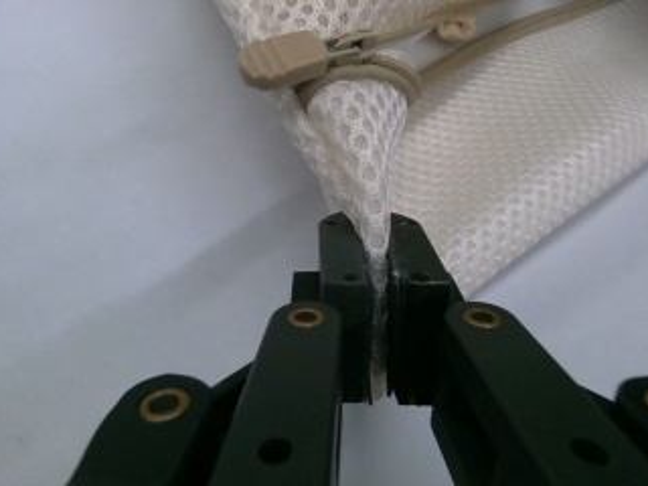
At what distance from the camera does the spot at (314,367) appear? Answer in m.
approximately 0.062 m

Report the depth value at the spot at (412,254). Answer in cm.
approximately 8.8 cm

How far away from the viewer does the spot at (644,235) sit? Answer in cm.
approximately 16.6 cm

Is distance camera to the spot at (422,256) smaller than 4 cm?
no

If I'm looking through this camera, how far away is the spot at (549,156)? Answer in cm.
approximately 13.8 cm

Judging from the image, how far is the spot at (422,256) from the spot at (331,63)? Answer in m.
approximately 0.051 m

